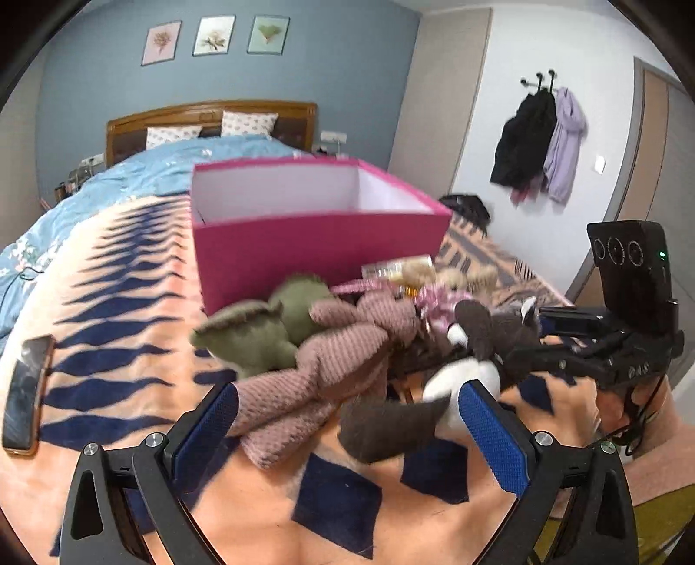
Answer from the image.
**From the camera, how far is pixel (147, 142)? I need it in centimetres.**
125.0

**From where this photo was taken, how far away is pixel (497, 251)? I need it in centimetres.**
52.4

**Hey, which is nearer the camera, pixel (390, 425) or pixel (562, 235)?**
pixel (390, 425)

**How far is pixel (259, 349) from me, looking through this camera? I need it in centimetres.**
18.2

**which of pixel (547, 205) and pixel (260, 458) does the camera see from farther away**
pixel (547, 205)

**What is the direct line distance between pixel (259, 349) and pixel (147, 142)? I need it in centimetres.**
216.0

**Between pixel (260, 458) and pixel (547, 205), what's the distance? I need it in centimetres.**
174.9

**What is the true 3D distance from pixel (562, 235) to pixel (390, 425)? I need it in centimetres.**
164.8

